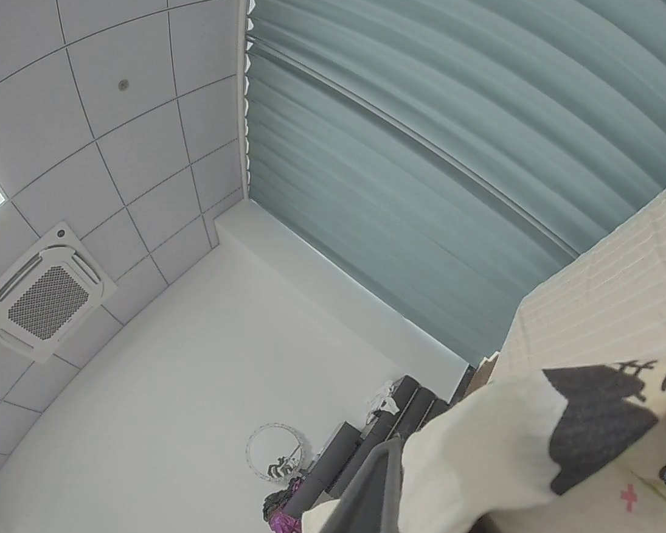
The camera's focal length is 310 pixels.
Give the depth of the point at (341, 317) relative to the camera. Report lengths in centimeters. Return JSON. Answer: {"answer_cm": 287}
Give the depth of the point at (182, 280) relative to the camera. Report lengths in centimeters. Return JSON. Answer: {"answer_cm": 327}
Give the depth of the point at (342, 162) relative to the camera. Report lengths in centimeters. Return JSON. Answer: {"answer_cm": 220}
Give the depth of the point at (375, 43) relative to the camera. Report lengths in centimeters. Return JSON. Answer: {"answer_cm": 147}
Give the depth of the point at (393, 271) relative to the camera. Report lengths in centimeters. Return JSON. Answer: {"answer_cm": 260}
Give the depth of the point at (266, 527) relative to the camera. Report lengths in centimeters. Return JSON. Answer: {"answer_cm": 219}
